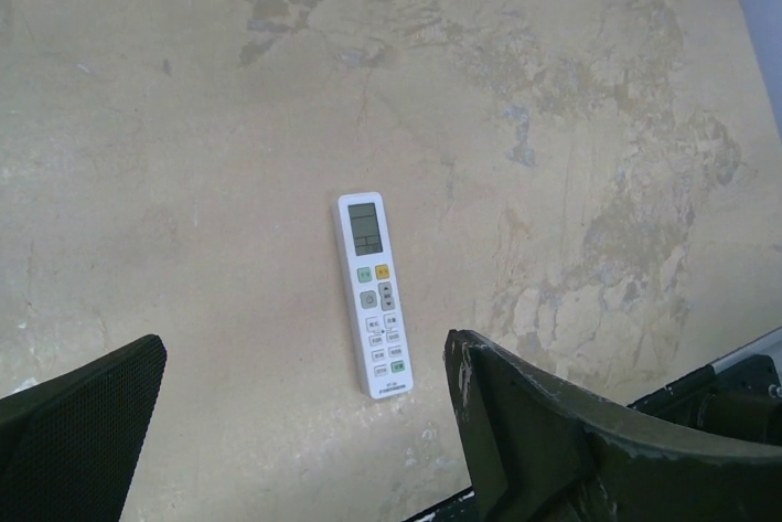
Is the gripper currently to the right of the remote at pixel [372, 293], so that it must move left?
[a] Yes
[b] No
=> [b] No
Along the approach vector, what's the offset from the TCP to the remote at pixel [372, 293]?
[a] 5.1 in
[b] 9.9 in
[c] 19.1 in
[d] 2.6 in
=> [a] 5.1 in
